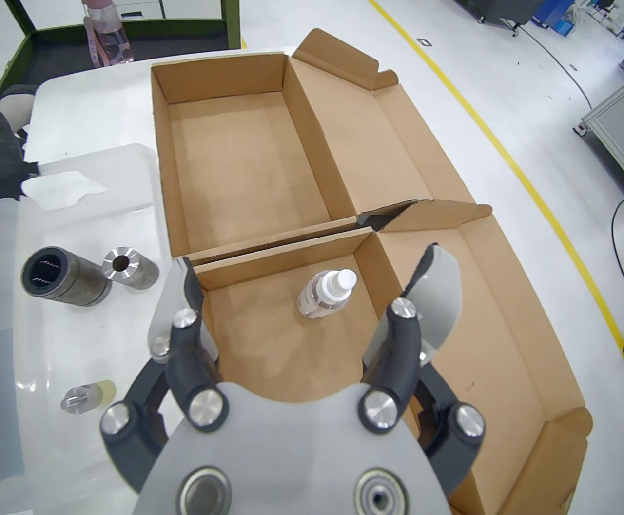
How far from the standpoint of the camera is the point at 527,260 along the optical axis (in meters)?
1.142

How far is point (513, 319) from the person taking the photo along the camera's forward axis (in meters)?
0.334

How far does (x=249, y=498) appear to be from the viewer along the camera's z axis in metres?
0.043

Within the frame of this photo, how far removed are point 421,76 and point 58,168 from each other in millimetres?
2064

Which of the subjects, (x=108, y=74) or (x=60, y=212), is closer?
(x=60, y=212)

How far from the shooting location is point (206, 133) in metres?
0.373

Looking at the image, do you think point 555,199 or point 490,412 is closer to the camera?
point 490,412

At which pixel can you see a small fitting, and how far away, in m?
(88, 395), 0.203 m

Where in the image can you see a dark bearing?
(64, 280)

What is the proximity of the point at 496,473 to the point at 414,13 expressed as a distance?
3.108 m

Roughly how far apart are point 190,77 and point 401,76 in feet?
5.552

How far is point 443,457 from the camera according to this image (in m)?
0.061

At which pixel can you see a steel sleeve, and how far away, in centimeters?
(129, 268), 24.3 centimeters

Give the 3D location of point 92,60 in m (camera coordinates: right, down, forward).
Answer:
(-0.612, -0.543, 0.607)

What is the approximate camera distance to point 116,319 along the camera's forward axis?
0.270 m

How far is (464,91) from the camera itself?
1.614 m

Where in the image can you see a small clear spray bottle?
(321,299)

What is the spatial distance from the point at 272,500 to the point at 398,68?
210.7 cm

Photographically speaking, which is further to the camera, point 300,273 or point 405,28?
point 405,28

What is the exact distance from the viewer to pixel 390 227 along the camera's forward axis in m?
0.275

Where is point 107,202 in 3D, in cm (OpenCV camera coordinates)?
(-25.4, -6.0, 29.0)
